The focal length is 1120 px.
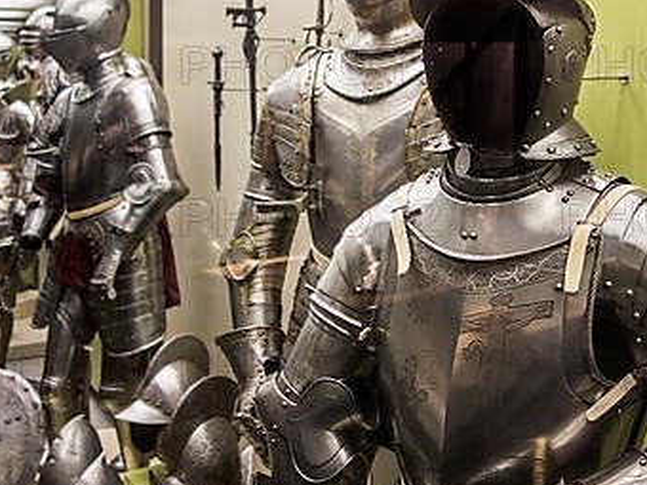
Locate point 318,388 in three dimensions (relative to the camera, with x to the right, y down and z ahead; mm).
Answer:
(-7, 226, 1728)

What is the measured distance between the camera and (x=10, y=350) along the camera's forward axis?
341 centimetres

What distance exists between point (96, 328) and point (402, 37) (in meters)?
1.45

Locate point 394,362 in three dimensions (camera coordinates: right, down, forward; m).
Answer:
(0.11, 0.18, 1.67)

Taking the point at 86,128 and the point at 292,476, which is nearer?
the point at 292,476

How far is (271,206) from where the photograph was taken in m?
2.54

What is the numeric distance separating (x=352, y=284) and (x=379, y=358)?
0.12 m

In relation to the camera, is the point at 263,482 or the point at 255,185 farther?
the point at 255,185

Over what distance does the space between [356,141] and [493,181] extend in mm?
747

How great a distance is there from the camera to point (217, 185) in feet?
9.05

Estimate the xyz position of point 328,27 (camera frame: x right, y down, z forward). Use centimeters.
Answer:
(1, -47, 247)

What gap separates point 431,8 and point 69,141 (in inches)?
69.4

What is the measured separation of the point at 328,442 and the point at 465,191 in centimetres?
45

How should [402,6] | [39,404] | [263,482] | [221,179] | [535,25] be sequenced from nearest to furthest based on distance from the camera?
[535,25] < [263,482] < [402,6] < [221,179] < [39,404]

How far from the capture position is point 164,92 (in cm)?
279

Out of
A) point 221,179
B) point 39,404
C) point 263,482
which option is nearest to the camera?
point 263,482

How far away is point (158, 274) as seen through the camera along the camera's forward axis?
300 cm

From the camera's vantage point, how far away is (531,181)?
1.56 metres

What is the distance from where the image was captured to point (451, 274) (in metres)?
1.59

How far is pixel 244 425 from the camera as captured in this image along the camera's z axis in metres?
2.43

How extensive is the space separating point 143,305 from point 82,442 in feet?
1.46

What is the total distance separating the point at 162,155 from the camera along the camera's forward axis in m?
2.89

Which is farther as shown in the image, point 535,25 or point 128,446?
point 128,446
